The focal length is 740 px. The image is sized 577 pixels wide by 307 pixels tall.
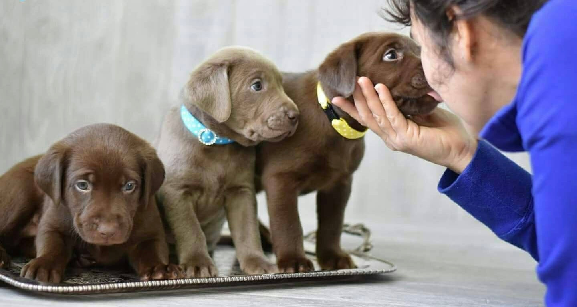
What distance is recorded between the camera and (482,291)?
244 cm

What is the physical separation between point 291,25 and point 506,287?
9.94 feet

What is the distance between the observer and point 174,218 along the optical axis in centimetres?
238

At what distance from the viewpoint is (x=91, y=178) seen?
2.08 m

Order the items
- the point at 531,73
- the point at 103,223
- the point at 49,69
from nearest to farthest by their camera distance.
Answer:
the point at 531,73
the point at 103,223
the point at 49,69

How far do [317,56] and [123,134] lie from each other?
10.1ft

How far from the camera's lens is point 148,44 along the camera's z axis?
5.08 metres

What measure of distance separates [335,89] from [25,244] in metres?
1.15

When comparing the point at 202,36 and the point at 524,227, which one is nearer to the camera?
the point at 524,227

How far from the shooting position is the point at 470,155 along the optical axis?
2.08m

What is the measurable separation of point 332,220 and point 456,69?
1050mm

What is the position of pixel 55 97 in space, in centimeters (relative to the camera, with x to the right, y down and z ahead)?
(-157, -37, 495)

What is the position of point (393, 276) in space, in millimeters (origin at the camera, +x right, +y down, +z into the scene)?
(376, 441, 2648)

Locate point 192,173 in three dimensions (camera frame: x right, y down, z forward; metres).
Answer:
(-0.32, 0.07, 2.43)

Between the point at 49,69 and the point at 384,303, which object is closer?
the point at 384,303

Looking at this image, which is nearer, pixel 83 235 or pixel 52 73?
pixel 83 235

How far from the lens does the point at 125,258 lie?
7.69 feet

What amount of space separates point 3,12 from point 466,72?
12.3ft

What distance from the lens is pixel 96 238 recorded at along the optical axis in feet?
6.68

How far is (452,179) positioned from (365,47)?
562mm

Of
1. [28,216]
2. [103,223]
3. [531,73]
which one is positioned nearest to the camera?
[531,73]

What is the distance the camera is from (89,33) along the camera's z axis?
194 inches

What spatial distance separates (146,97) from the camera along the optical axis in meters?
5.12
